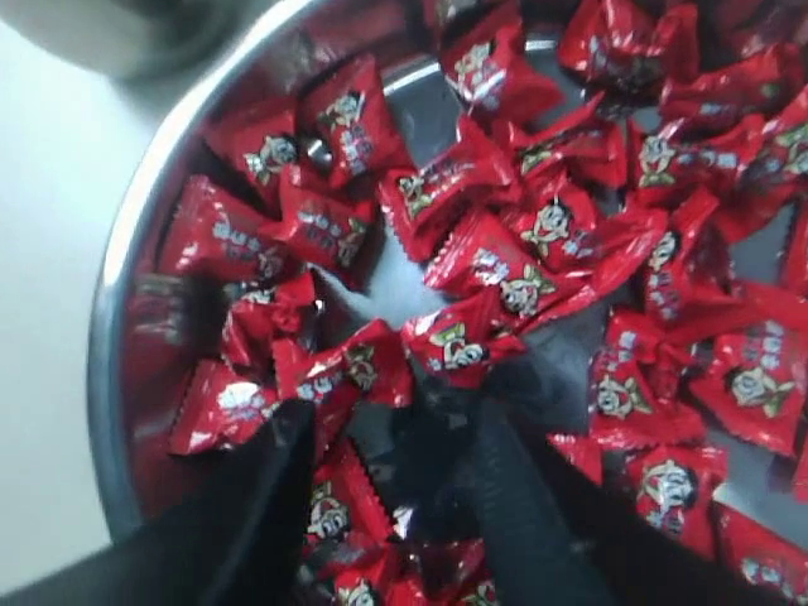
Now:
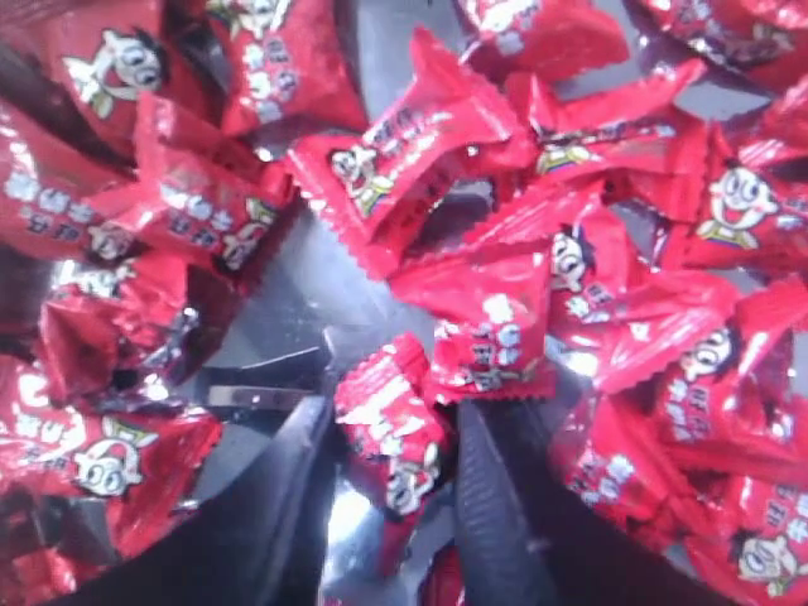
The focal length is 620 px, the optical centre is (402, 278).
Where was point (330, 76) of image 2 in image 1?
[392, 141]
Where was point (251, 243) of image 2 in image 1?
[354, 247]
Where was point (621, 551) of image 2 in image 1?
on the gripper
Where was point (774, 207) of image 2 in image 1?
[673, 152]
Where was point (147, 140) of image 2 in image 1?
[288, 189]
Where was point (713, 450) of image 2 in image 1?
[689, 317]
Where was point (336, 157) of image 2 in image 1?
[401, 181]
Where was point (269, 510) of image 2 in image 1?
on the gripper
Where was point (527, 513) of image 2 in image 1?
on the gripper
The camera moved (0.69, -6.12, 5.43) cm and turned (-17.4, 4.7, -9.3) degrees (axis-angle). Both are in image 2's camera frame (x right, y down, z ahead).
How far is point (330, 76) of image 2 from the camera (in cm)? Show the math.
In image 1: (392, 141)
Lens distortion: small
With the camera's turn undone = (392, 141) rotated by (17.4, -4.7, 9.3) degrees = (378, -82)
Shift in y = -82 - 76 = -158 px
Pixels from centre = -82 - 278 = -360 px
Depth = (focal length * move down - pixels from centre * move ahead) / shift = (620 * (-6.12) - (-360) * 5.43) / (-158) = (-3794.4 - (-1954.8)) / (-158) = -1839.6 / (-158) = 11.6 cm
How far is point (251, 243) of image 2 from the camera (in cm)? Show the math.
In image 1: (354, 247)
Lens distortion: small
With the camera's turn undone = (354, 247) rotated by (17.4, -4.7, 9.3) degrees = (320, 36)
Shift in y = 36 - 243 = -207 px
Pixels from centre = 36 - 278 = -242 px
Depth = (focal length * move down - pixels from centre * move ahead) / shift = (620 * (-6.12) - (-242) * 5.43) / (-207) = (-3794.4 - (-1314.06)) / (-207) = -2480.34 / (-207) = 12.0 cm
